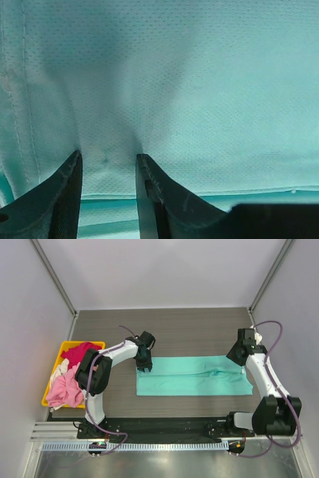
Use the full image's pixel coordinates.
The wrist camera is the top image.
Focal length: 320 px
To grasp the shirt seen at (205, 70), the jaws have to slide right.
